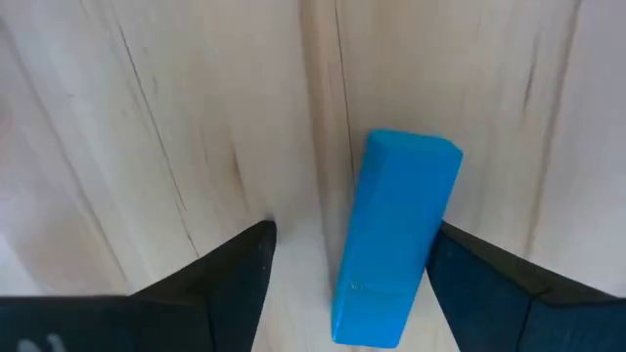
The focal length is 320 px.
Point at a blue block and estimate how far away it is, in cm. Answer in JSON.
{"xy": [412, 161], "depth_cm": 7.8}
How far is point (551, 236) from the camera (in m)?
0.10
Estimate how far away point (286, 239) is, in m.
0.10
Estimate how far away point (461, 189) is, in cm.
9.4
